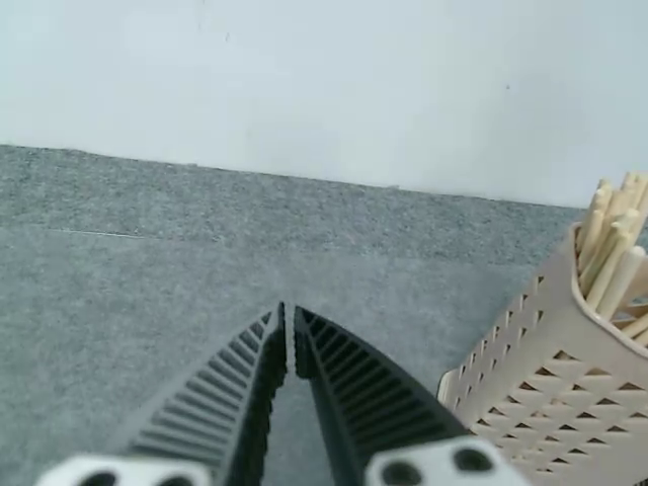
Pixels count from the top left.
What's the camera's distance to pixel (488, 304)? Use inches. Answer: Approximately 16.3 in.
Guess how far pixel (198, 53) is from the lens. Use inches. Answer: The depth is 15.0 in.
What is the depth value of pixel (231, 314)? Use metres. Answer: 0.339 m from the camera.
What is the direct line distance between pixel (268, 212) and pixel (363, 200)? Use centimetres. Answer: Around 10.7 cm.
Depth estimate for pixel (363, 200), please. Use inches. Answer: Looks like 18.9 in.
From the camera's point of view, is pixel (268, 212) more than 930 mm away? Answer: no
